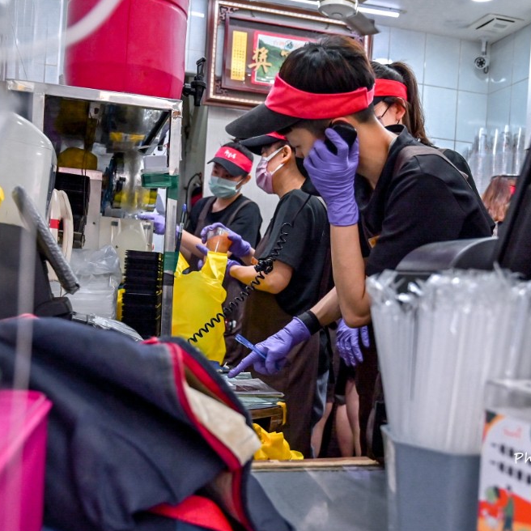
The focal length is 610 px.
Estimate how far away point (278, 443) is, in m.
1.037
